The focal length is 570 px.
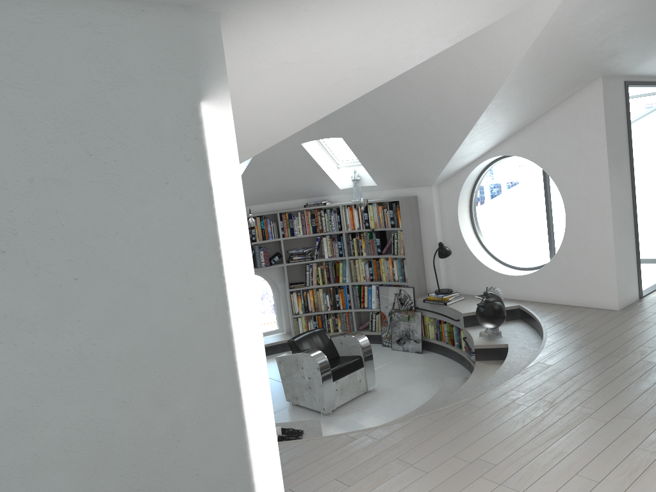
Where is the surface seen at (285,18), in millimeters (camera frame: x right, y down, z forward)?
(-214, -1053, 2847)

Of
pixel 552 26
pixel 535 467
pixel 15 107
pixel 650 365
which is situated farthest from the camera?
pixel 650 365

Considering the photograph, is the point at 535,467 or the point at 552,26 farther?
the point at 552,26

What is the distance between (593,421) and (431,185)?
4231 mm

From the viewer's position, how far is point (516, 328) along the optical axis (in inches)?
252

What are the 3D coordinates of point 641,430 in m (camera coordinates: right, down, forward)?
(1.95, 1.25, 3.54)

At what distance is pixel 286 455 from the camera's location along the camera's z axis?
377cm

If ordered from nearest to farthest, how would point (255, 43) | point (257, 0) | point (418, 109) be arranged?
point (257, 0)
point (255, 43)
point (418, 109)

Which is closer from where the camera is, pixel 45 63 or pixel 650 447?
pixel 45 63

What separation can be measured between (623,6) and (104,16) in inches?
151

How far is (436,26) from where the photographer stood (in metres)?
3.51

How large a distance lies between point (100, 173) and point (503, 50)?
343 centimetres

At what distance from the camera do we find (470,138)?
611 centimetres

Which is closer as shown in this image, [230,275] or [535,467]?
[230,275]

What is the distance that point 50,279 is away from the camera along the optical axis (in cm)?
215

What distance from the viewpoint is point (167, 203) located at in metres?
2.44

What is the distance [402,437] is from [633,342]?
8.39ft

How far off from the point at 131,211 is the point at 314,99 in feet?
5.97

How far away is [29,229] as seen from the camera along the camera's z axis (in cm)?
210

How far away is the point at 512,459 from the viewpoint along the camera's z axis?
338 centimetres

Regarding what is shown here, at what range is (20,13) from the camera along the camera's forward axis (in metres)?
2.08

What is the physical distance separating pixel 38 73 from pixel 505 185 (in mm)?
36490

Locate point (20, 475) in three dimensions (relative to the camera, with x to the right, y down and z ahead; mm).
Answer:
(-1127, 903, 2079)
